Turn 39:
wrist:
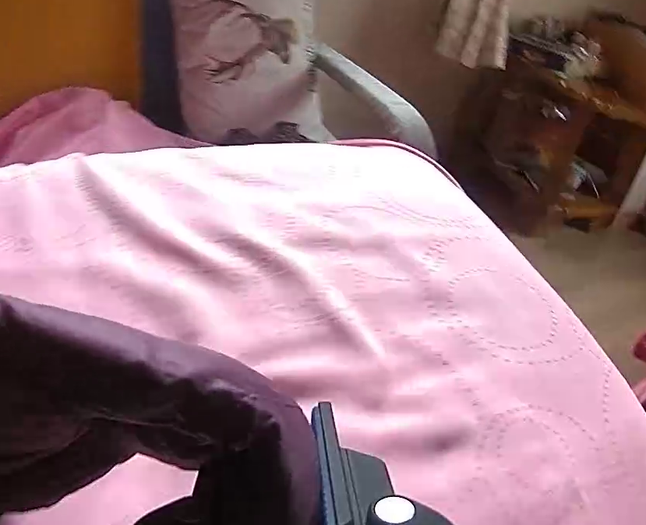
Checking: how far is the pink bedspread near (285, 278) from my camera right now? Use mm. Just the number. 353
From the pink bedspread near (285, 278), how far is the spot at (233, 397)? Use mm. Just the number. 281
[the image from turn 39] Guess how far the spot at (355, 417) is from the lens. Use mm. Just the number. 269
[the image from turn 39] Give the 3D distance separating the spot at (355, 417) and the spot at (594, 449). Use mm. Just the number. 173
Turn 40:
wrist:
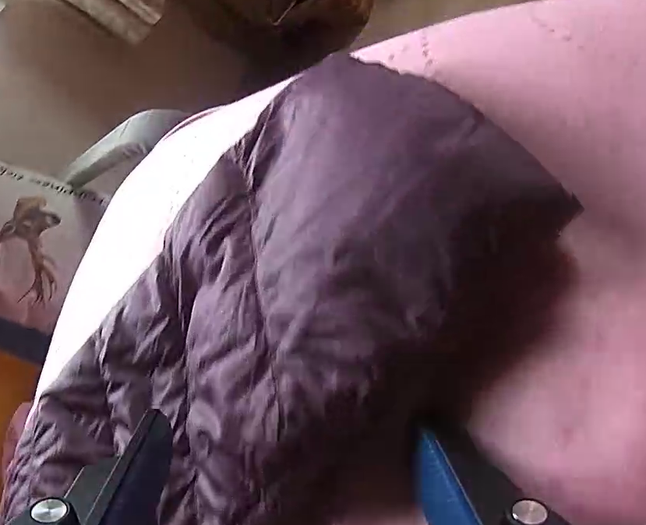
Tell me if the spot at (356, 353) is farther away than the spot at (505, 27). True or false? false
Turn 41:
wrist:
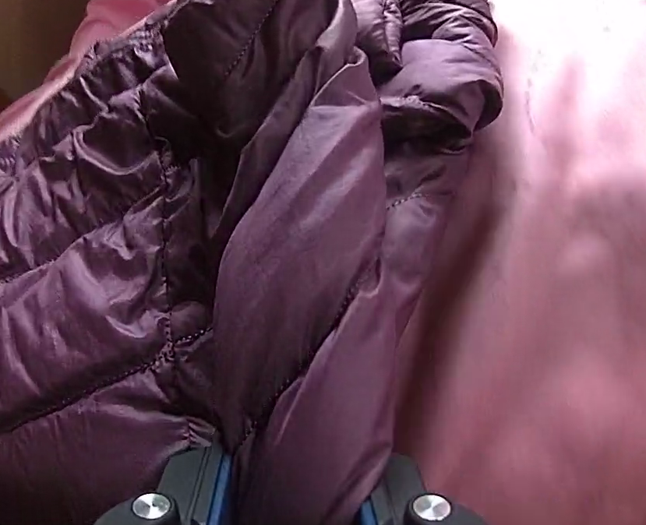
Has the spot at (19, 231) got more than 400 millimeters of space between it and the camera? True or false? false
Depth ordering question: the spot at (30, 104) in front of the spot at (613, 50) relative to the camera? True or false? false
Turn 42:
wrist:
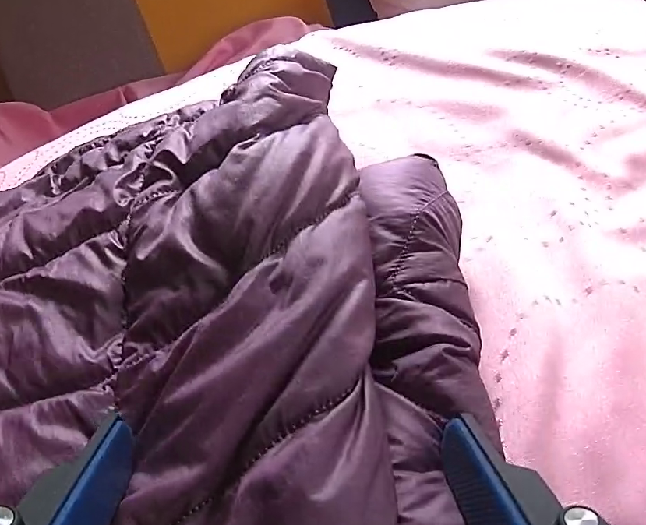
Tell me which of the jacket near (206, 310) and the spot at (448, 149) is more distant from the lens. spot at (448, 149)
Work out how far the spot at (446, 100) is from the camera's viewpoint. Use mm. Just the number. 322
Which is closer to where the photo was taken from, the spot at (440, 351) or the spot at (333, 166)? spot at (440, 351)
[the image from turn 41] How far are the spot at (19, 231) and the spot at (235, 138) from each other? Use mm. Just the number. 124
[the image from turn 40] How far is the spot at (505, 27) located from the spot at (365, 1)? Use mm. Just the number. 1460
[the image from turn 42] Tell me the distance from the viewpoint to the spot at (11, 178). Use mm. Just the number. 457
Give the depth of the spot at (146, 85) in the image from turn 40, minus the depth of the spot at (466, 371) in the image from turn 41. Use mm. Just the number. 1243
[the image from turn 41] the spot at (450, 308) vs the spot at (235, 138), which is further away spot at (450, 308)
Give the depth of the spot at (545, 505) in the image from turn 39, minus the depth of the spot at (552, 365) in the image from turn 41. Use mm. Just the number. 88
